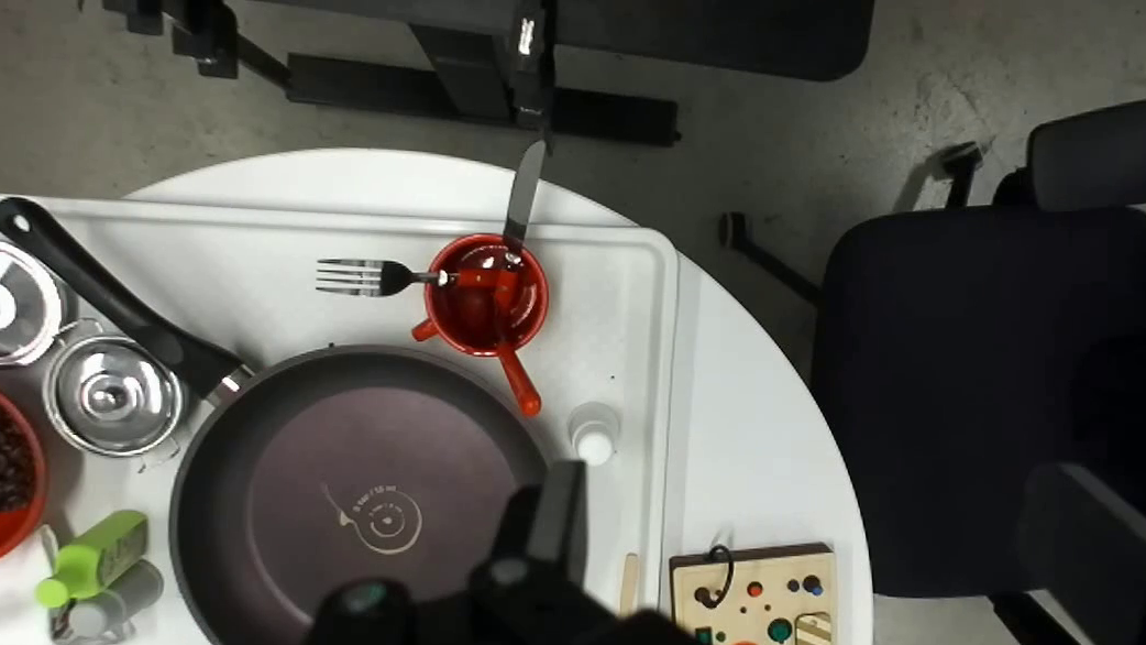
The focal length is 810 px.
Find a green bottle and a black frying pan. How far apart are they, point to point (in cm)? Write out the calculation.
Green bottle: at (105, 551), depth ~ 60.1 cm
Black frying pan: at (359, 460), depth ~ 68.8 cm
Offset in the image plane ~ 16.9 cm
Depth offset = 68.8 - 60.1 = 8.7 cm
Total distance = sqrt(offset in the image plane**2 + depth offset**2) = sqrt(16.9**2 + 8.7**2) = 19.0 cm
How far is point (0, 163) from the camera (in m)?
1.335
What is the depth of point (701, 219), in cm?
144.7
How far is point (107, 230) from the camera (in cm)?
62.8
